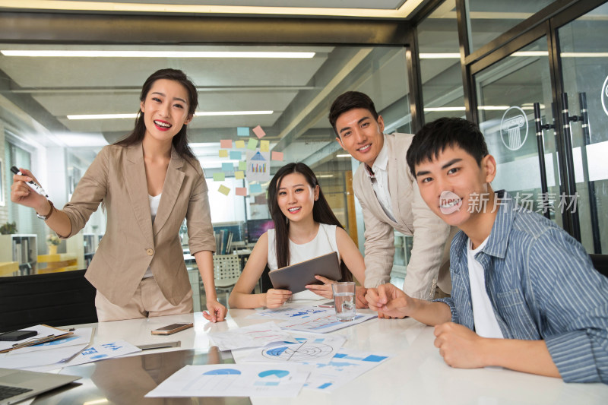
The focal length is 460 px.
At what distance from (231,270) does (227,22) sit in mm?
2009

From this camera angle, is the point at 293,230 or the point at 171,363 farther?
the point at 293,230

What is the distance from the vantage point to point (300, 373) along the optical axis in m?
0.92

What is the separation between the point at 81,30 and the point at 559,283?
11.7 ft

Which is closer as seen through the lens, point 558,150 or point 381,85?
point 558,150

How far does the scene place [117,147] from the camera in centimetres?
186

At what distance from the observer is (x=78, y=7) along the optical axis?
10.8 ft

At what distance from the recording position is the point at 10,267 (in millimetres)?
3363

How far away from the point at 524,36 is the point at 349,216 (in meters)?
1.94

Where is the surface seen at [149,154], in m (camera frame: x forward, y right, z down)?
(1.91, -0.65, -0.20)

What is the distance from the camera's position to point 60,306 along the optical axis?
2064 mm

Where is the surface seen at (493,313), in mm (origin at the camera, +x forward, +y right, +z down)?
(1078, 449, 263)

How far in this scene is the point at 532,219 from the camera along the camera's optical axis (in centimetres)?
100

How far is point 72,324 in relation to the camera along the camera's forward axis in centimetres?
204

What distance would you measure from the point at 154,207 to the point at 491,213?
131 centimetres

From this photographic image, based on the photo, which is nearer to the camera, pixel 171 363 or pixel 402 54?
pixel 171 363

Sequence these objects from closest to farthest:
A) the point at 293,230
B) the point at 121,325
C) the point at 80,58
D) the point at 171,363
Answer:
the point at 171,363 < the point at 121,325 < the point at 293,230 < the point at 80,58

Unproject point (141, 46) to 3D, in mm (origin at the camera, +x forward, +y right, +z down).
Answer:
(3537, -1261, -1211)

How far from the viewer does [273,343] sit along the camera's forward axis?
1176 millimetres

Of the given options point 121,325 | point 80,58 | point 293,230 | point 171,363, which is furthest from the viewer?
point 80,58

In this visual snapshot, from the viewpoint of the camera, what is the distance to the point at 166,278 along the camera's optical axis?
5.99 ft

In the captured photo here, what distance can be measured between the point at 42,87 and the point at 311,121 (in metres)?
2.13

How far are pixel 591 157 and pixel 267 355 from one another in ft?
7.04
